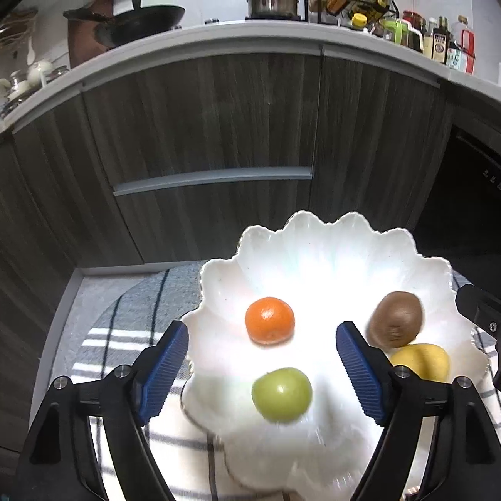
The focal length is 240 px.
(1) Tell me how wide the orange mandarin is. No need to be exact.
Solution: 4cm
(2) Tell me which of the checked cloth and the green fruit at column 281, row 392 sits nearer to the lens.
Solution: the green fruit
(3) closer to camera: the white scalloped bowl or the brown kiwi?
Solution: the brown kiwi
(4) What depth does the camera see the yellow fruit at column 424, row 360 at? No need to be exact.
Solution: 15cm
